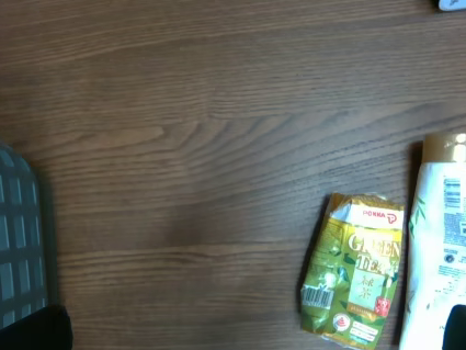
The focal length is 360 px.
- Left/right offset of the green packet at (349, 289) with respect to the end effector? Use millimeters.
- It's 86 mm to the right.
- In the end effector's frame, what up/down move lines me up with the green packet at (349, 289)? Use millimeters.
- It's 135 mm down in the gripper's frame.
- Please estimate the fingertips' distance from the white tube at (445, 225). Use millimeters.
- 274 mm, roughly.
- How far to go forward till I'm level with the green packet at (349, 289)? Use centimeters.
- Around 17.4 cm to go.
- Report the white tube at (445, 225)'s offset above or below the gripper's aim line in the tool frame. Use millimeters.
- The gripper should go 85 mm down.
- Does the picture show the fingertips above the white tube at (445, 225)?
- No.
